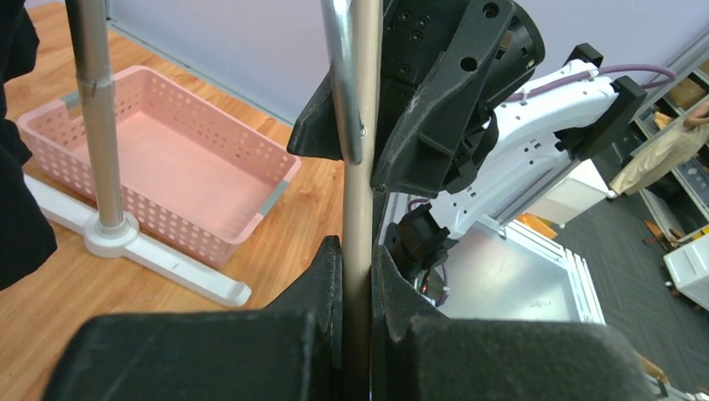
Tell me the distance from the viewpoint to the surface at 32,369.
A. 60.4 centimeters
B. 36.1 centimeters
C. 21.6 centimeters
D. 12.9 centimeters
B. 36.1 centimeters

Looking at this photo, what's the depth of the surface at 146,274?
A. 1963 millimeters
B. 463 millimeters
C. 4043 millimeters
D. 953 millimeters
B. 463 millimeters

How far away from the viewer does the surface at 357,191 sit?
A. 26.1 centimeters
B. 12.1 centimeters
B. 12.1 centimeters

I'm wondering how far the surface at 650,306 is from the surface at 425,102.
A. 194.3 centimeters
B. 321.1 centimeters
B. 321.1 centimeters

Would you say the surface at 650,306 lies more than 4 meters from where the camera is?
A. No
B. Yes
A. No

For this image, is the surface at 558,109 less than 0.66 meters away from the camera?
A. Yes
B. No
A. Yes

